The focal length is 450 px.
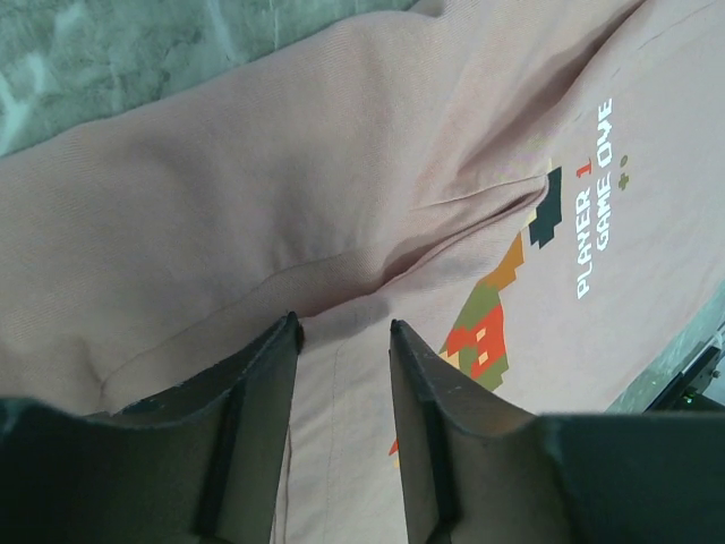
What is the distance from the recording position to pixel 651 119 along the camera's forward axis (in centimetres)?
26.6

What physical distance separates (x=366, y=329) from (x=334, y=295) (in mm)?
19

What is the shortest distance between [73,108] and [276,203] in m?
0.057

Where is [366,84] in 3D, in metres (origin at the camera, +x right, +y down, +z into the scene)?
(0.002, -0.060, 0.139)

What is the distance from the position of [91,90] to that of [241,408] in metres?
0.086

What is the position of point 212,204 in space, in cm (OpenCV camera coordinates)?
(-4.3, -2.0, 12.8)

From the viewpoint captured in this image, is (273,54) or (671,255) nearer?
(273,54)

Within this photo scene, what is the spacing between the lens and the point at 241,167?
0.423 ft

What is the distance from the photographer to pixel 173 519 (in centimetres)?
6.0

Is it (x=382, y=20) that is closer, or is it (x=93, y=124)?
(x=93, y=124)

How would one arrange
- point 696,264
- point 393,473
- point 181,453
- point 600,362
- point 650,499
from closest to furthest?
1. point 650,499
2. point 181,453
3. point 393,473
4. point 600,362
5. point 696,264

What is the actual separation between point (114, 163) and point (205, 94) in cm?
3.0

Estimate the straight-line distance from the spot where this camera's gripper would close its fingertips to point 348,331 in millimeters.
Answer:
11

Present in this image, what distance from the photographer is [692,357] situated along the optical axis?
0.535 m

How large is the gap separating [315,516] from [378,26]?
20.8cm

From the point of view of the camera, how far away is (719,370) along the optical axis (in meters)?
0.573

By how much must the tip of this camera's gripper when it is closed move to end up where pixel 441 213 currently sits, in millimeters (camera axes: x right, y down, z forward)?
(38, -42, 28)

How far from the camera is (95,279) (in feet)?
0.390

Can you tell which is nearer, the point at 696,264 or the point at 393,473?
the point at 393,473

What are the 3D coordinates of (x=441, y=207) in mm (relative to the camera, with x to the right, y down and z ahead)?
(32, -27, 177)

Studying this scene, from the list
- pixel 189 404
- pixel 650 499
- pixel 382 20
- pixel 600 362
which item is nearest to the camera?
pixel 650 499

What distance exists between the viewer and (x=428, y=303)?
174 millimetres

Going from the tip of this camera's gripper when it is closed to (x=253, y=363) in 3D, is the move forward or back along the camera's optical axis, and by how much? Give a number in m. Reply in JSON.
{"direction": "back", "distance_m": 0.049}

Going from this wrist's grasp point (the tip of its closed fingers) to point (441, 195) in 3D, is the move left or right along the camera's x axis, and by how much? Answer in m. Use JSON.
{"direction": "right", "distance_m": 0.038}

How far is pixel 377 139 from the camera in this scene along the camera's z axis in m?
0.148

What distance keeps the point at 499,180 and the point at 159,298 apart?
132mm

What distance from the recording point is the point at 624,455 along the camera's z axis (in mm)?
32
